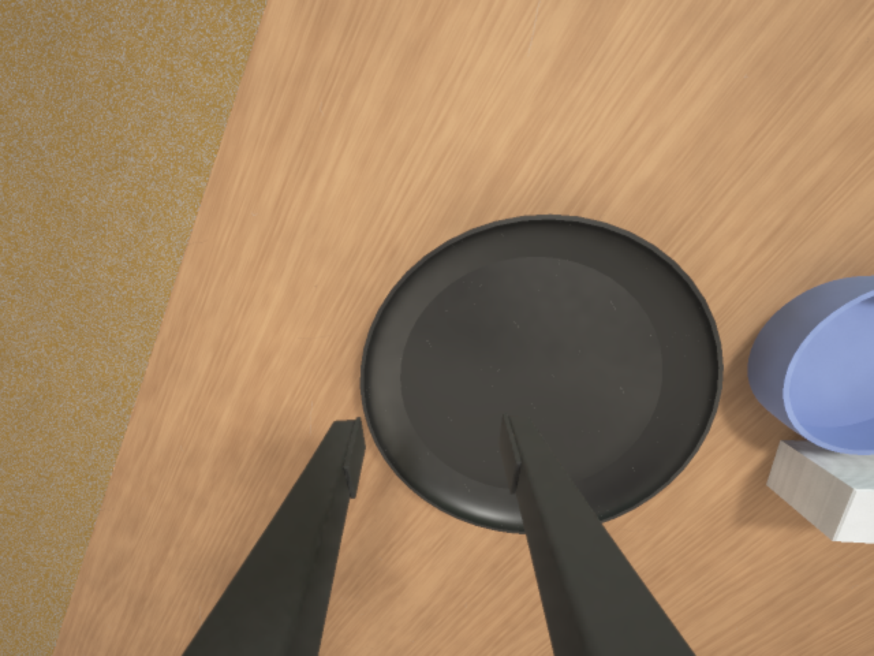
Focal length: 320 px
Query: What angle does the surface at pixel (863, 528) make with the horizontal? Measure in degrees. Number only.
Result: 0
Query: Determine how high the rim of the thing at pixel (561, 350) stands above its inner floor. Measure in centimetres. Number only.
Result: 1.5
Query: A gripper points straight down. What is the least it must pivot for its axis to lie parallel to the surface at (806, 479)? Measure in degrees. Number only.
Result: 0
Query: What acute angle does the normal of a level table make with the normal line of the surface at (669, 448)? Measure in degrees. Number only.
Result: 39
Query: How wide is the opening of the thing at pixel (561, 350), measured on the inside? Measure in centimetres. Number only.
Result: 19.2
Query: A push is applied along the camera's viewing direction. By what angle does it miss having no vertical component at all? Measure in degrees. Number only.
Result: 72
